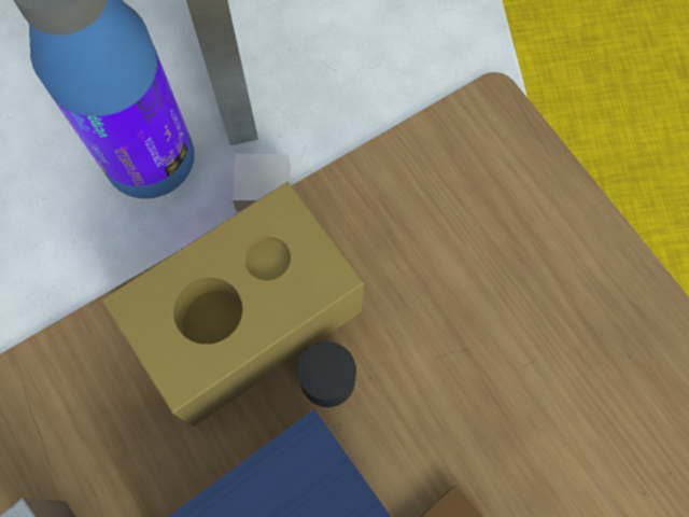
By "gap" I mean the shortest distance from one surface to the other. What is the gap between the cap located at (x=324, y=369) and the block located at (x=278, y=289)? 0.5 cm
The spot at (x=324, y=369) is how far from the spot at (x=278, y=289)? 4.1 cm
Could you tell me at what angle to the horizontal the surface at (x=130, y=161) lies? 90 deg
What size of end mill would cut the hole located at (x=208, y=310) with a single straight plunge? 2.8 cm
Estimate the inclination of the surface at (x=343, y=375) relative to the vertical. 90 deg
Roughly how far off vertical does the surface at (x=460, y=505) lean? 90 deg
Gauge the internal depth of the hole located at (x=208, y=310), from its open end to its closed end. 2.0 cm
